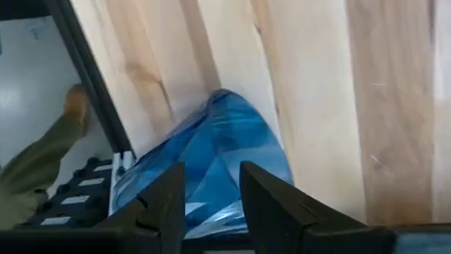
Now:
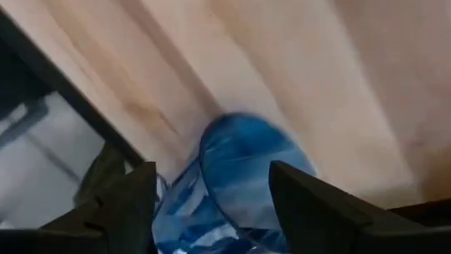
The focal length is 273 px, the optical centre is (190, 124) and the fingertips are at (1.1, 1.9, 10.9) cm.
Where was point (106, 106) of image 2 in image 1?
[105, 60]
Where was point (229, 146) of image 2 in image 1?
[215, 130]
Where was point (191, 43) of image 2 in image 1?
[218, 19]
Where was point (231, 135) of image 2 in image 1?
[220, 119]
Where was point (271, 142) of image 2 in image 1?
[258, 134]
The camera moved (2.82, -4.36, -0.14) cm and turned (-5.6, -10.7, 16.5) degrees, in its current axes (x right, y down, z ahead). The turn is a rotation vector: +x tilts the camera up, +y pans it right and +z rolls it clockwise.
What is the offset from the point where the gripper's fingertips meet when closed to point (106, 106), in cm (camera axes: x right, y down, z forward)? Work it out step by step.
Same point in image 1: (105, 60)
Lens distortion: small
Corrected for the turn = (105, 60) rotated by (5.6, 10.7, -16.5) degrees = (139, 54)
Disparity in y = 54 - 106 = -52 px
Pixels from centre = 54 - 124 = -70 px
Depth = (focal length * move down - pixels from centre * move ahead) / disparity = (273 * (-4.36) - (-70) * (-0.14)) / (-52) = (-1190.28 - 9.8) / (-52) = -1200.08 / (-52) = 23.1 cm
Right of the camera = (x - centre x) * depth / focal length = (106 - 190) * 23.1 / 273 = -7.1 cm
Down from the camera = (y - centre y) * depth / focal length = (106 - 124) * 23.1 / 273 = -1.5 cm
Offset = (right, down, depth) - fingertips = (-7.1, -1.5, 23.1) - (1.1, 1.9, 10.9) = (-8.2, -3.4, 12.2) cm
Between the fingers? no
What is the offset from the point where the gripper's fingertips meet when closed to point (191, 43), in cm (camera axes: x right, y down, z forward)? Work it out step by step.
Same point in image 1: (218, 19)
Lens distortion: small
Corrected for the turn = (218, 19) rotated by (5.6, 10.7, -16.5) degrees = (235, -28)
Disparity in y = -28 - 43 = -71 px
Pixels from centre = -28 - 124 = -152 px
Depth = (focal length * move down - pixels from centre * move ahead) / disparity = (273 * (-4.36) - (-152) * (-0.14)) / (-71) = (-1190.28 - 21.28) / (-71) = -1211.56 / (-71) = 17.1 cm
Right of the camera = (x - centre x) * depth / focal length = (191 - 190) * 17.1 / 273 = 0.1 cm
Down from the camera = (y - centre y) * depth / focal length = (43 - 124) * 17.1 / 273 = -5.1 cm
Offset = (right, down, depth) - fingertips = (0.1, -5.1, 17.1) - (1.1, 1.9, 10.9) = (-1.0, -7.0, 6.2) cm
Between the fingers? no
